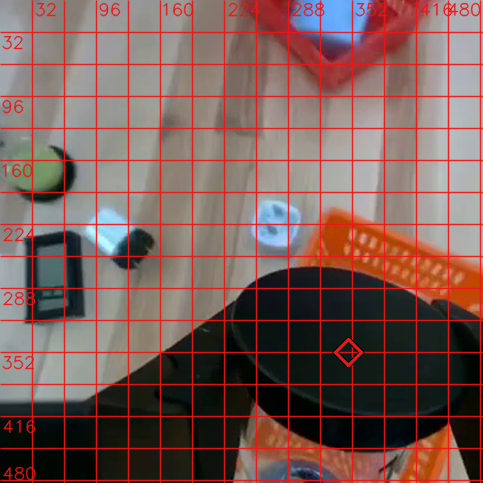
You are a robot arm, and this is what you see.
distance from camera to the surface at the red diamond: 0.080 metres
